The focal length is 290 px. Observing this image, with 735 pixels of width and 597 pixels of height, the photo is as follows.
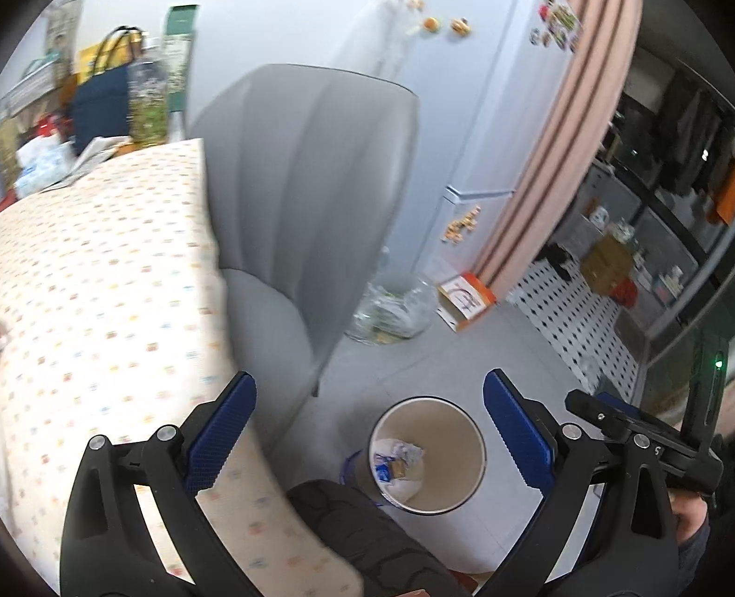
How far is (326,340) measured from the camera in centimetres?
49.7

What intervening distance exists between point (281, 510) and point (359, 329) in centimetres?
91.1

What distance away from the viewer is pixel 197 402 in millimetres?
152

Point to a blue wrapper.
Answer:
(383, 472)

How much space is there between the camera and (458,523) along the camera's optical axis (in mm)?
688

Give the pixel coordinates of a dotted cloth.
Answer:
[98, 283]

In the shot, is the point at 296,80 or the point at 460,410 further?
the point at 460,410

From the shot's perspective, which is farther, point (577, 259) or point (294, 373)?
point (577, 259)

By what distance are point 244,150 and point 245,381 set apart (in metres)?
0.527

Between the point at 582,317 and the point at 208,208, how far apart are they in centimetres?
213.8

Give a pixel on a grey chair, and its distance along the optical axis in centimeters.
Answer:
(303,204), 47.9 centimeters

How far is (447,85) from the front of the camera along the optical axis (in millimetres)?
682

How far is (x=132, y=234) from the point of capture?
0.745 ft

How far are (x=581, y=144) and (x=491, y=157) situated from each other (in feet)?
1.433

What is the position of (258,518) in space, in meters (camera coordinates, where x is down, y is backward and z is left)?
(0.125, -0.118, 0.061)

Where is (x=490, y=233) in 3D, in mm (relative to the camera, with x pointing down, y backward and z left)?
(-300, -1221, -573)

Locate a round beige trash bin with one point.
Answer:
[466, 442]

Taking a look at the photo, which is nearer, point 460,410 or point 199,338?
point 199,338

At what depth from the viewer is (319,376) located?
0.532 meters

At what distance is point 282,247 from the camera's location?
1.820ft

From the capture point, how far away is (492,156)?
2.550ft
